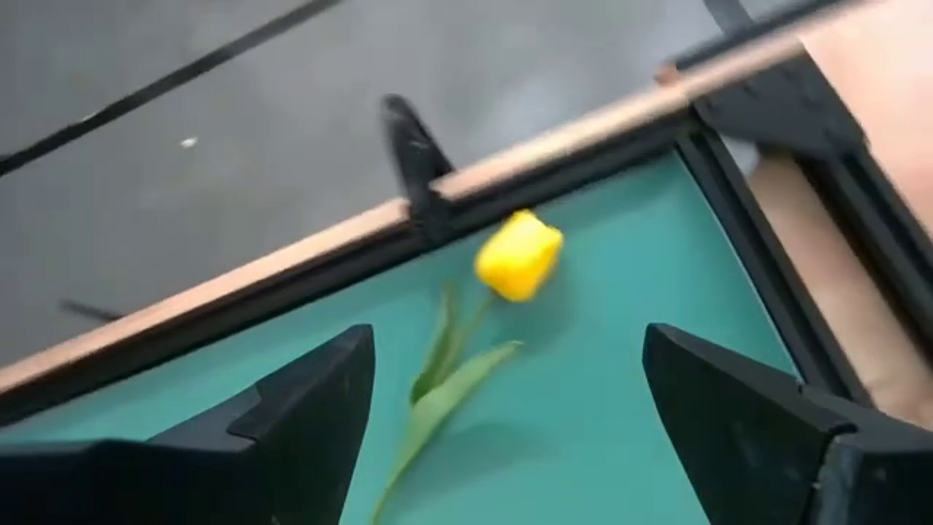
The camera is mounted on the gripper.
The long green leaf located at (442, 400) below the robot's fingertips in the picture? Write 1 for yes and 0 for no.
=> 1.
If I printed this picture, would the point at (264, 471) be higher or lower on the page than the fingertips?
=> The point at (264, 471) is lower in the picture.
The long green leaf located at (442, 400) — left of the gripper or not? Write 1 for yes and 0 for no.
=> 1
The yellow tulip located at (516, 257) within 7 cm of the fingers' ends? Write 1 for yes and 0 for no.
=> 0
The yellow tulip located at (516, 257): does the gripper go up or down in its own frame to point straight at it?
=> For pointing at the yellow tulip located at (516, 257), the required vertical shift in the end effector's frame is down.
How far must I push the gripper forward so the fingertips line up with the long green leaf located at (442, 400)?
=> Roughly 0.10 m ahead of the tips.
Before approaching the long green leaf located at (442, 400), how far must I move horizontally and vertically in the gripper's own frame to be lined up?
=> You'd move 0.03 m to the left and 0.09 m down.
